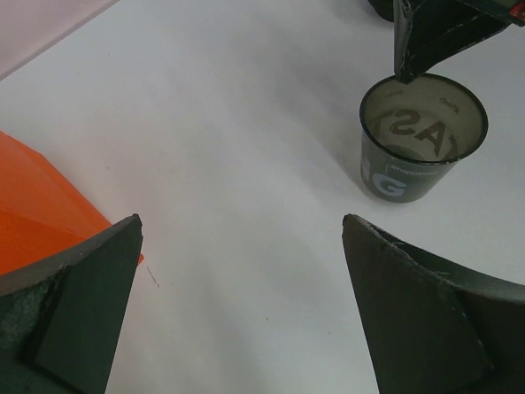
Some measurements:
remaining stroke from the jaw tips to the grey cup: 14.9 cm.
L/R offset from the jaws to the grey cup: 16.0 cm right.
